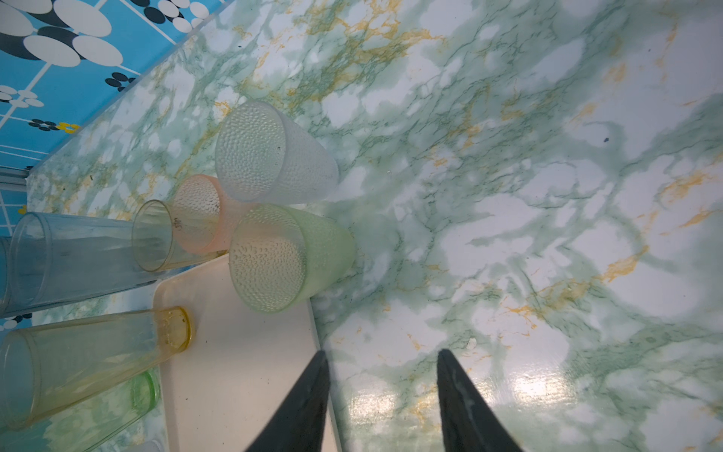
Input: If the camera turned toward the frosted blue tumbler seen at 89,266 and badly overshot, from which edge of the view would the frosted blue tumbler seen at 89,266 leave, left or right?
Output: right
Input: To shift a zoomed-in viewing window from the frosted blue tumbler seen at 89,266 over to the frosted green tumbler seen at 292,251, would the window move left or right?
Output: right
